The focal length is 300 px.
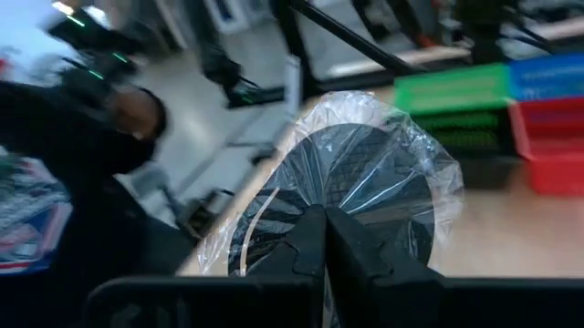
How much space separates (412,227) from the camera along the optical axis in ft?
0.380

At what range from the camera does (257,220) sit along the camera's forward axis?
4.43 inches

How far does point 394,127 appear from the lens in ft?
0.425

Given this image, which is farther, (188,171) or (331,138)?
(188,171)

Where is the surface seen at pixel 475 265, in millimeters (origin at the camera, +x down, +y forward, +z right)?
(90, 266, 165)

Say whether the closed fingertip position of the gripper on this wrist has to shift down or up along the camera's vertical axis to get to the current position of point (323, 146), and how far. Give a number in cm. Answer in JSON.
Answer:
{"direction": "up", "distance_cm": 2.7}

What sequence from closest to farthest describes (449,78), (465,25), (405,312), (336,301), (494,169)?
1. (405,312)
2. (336,301)
3. (494,169)
4. (449,78)
5. (465,25)

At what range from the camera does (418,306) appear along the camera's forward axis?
41mm

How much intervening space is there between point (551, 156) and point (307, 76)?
0.503 meters

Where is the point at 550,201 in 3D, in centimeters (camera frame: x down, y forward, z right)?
(3.5, 29.1, 25.5)

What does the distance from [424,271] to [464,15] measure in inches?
22.87

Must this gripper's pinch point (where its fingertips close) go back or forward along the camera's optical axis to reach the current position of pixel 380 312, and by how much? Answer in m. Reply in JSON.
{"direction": "back", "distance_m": 0.055}

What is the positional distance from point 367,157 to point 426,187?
0.094 feet

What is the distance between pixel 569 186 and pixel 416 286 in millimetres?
335

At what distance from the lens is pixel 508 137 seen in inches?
13.77

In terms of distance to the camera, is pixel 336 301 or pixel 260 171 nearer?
pixel 336 301

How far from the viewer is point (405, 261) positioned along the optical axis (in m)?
0.064

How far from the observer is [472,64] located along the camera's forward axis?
21.11 inches

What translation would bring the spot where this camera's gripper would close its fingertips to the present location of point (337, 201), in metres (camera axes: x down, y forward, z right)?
(-0.005, 0.003, 0.006)

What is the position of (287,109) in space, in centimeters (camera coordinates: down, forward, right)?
(-12.6, 65.9, -1.4)

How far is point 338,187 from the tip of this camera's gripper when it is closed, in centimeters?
1.3

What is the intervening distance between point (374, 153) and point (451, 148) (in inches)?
12.82

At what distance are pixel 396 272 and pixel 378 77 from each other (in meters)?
0.636

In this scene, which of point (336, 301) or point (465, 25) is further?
point (465, 25)

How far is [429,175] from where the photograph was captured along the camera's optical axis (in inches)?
4.95

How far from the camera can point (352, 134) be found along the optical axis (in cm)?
12.2

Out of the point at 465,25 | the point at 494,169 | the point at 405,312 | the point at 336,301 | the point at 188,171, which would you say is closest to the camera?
the point at 405,312
